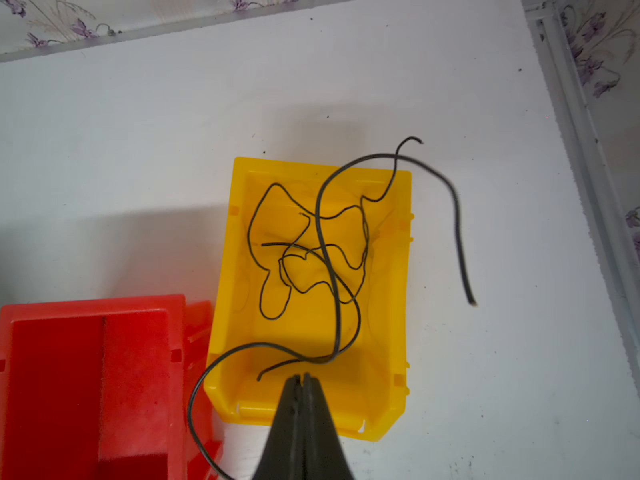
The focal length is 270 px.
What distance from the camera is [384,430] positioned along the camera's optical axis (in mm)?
181

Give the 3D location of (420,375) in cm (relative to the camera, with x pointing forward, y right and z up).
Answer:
(24.5, 8.7, -11.1)

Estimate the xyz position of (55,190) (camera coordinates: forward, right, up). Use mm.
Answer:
(243, -261, 45)

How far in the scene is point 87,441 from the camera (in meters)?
0.199

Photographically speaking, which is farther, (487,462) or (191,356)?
(487,462)

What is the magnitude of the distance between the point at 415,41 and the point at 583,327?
0.975 feet

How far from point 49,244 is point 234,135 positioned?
0.664 ft

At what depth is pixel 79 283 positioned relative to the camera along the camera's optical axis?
233mm

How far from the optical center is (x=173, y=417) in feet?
0.520

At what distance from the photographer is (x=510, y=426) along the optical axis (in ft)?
0.805

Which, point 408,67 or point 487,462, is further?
point 408,67

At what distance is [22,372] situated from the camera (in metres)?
0.159

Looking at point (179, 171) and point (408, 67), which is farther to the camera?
point (408, 67)

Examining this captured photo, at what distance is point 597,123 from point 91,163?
552 millimetres

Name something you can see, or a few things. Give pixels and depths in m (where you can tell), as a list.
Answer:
- raised black cable [320,233]
- red bin [85,374]: 0.202 m
- yellow bin [389,333]: 0.174 m

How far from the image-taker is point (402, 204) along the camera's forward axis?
0.185 m

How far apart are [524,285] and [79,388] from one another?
0.385 meters

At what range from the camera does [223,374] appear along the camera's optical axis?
170 millimetres
